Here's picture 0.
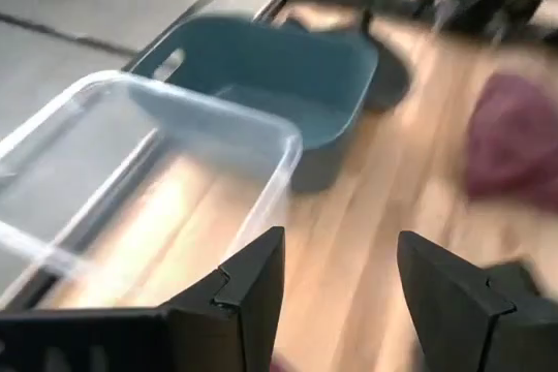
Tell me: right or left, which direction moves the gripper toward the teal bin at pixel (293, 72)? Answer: left
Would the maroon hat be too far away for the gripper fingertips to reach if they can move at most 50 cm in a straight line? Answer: no
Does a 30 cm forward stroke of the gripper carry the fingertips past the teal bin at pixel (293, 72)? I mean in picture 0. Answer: no
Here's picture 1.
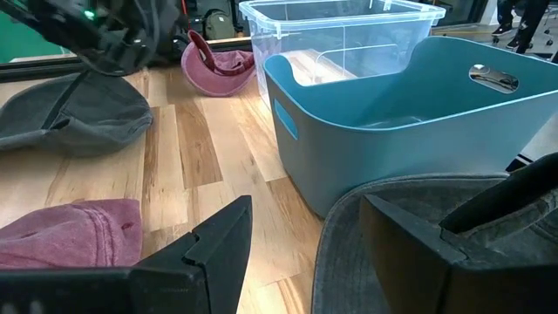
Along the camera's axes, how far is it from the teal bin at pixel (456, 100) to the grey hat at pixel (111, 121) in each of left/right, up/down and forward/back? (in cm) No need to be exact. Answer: left by 49 cm, then down by 2 cm, then forward by 4 cm
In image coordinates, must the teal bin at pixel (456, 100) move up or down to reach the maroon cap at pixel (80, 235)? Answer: down
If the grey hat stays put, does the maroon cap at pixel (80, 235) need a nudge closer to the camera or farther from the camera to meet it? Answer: farther
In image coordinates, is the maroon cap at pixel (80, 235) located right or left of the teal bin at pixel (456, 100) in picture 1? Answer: left
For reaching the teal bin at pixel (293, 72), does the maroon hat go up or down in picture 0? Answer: up
